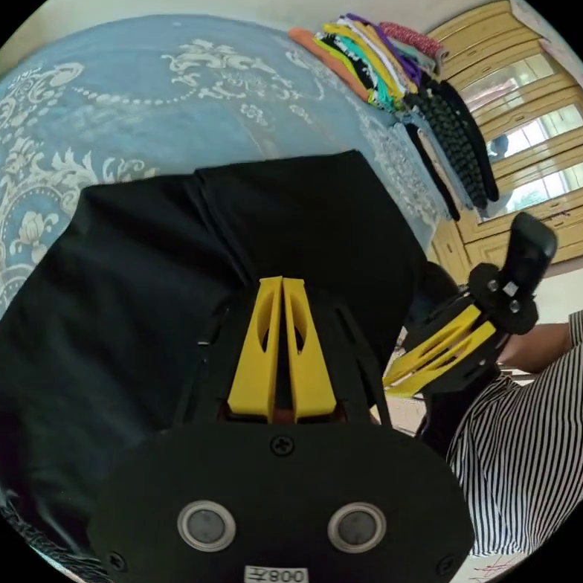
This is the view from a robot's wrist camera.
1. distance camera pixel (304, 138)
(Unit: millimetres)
~362 mm
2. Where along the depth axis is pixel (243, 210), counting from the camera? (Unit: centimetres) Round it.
~23 cm
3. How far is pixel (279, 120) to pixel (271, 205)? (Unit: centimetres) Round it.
~25 cm
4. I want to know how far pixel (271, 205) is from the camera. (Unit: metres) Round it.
~0.26 m
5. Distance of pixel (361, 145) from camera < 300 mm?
no
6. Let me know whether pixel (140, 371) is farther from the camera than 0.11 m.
yes
